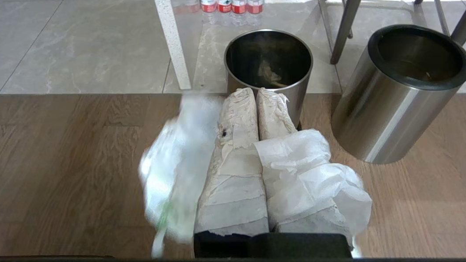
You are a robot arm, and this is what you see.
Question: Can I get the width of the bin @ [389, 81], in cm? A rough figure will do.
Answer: roughly 22 cm

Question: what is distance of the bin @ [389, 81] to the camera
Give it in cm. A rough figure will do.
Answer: roughly 60 cm

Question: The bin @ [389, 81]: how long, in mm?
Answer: roughly 367 mm

